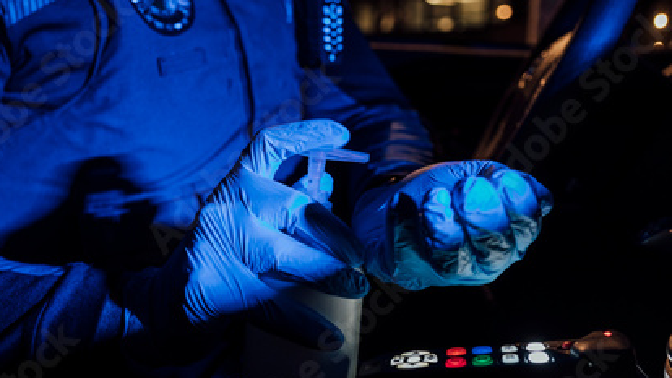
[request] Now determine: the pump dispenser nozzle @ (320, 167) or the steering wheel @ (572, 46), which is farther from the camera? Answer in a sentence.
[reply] Of the pump dispenser nozzle @ (320, 167) and the steering wheel @ (572, 46), the more remote from the camera is the steering wheel.
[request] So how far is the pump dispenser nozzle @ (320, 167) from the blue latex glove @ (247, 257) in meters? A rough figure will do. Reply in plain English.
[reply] Straight-line distance, the pump dispenser nozzle @ (320, 167) to the blue latex glove @ (247, 257): 0.07 metres.
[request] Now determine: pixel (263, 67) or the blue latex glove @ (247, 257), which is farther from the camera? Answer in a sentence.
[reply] Between pixel (263, 67) and the blue latex glove @ (247, 257), the object deeper in the scene is pixel (263, 67).
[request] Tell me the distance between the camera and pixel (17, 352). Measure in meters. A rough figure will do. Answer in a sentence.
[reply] The estimated depth of pixel (17, 352) from the camera is 0.39 metres.
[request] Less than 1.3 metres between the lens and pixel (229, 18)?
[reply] yes
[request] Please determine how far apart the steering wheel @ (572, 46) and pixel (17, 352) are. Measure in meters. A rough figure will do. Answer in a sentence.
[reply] The distance of the steering wheel @ (572, 46) from pixel (17, 352) is about 0.51 metres.
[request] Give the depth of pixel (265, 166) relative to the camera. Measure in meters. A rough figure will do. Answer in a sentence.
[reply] The camera sees pixel (265, 166) at a depth of 0.39 metres.
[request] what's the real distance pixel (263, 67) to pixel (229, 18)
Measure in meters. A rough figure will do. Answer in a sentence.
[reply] The segment joining pixel (263, 67) and pixel (229, 18) has a length of 0.06 metres.
